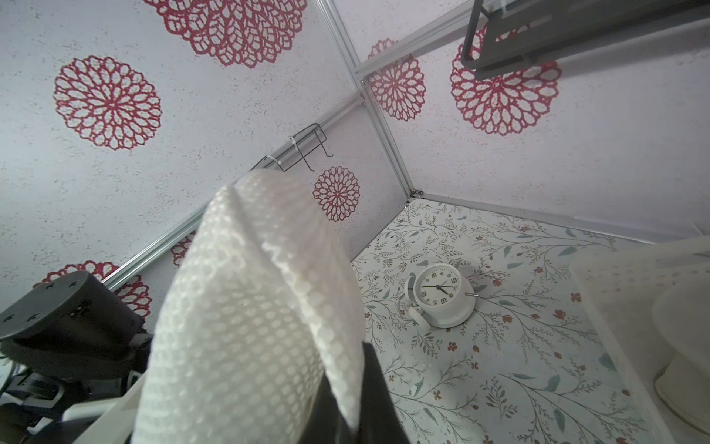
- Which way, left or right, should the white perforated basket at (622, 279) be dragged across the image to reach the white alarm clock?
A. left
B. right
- A. left
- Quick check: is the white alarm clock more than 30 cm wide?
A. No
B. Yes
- A. No
